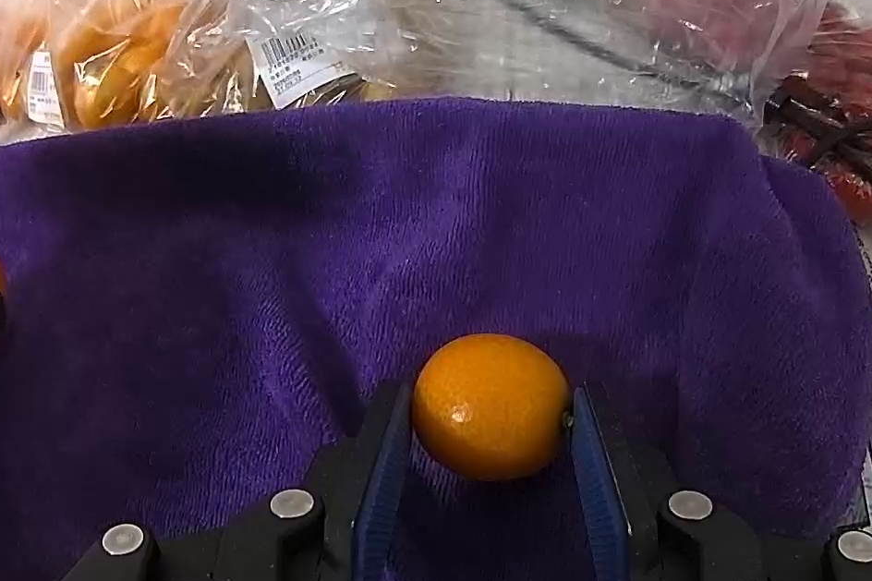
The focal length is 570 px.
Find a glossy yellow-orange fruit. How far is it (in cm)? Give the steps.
Position in the image: (488, 397)
Endpoints: (476, 478), (502, 336)
Span in pixels = √((502 − 476)² + (478 − 336)²) = 144 px
Actual span ≈ 3.0 cm
Depth = focal length × actual span / span in pixels = 570 × 3.0 / 144 = 11.9 cm
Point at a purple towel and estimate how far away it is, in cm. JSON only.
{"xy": [215, 288], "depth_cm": 15.8}
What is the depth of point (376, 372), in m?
0.14
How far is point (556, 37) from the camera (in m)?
0.18
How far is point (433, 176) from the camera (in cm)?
15.3
